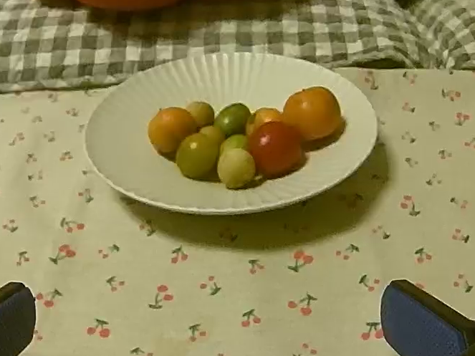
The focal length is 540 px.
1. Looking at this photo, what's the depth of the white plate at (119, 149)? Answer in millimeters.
Roughly 382mm.
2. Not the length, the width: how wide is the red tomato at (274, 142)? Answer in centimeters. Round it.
I'd say 4cm.
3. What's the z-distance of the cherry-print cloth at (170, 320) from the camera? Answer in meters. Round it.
Its depth is about 0.29m.
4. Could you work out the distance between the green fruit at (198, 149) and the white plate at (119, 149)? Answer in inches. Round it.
Roughly 2in.
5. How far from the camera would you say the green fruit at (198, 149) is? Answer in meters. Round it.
I'd say 0.37m.
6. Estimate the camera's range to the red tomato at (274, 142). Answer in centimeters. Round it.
Approximately 35cm.
